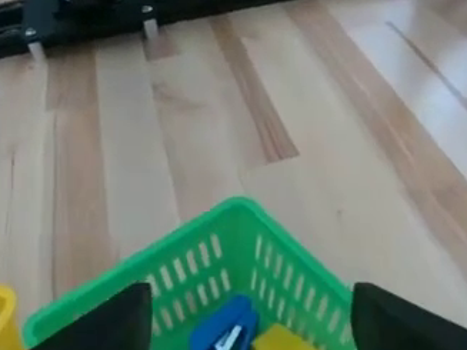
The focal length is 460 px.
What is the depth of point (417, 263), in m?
0.249
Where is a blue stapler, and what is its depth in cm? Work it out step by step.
Location: (227, 329)
Opposite edges: (198, 325), (250, 341)
Size in the image = √((250 − 198)² + (341 − 325)²) = 54 px
Real size ≈ 2.5 cm
Distance from the camera = focal length × real size / size in the image = 460 × 2.5 / 54 = 21.3 cm
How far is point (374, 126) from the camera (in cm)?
32.3
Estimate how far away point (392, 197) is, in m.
0.280
